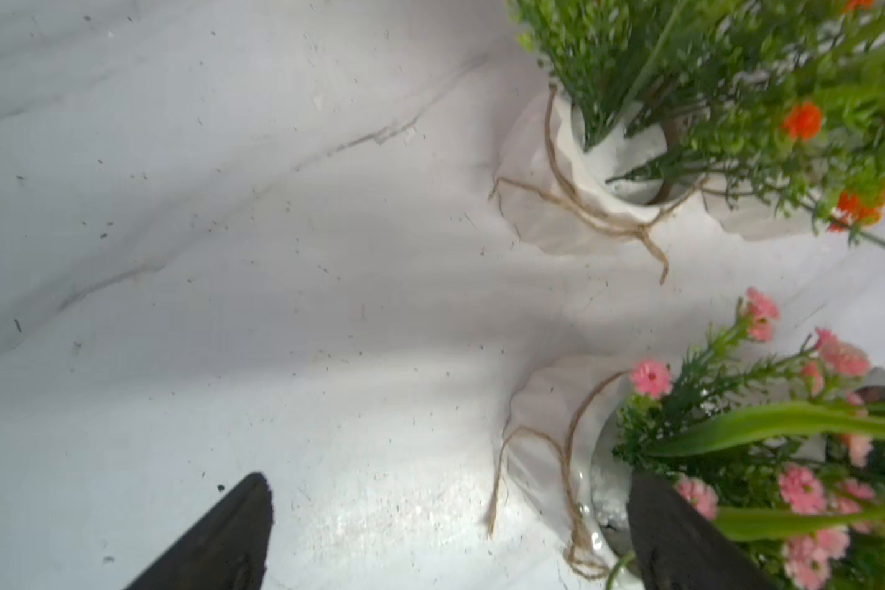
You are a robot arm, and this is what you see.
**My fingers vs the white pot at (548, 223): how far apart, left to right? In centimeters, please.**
Right by 4.8 cm

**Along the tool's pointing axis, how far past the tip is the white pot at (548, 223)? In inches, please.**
5.7 in

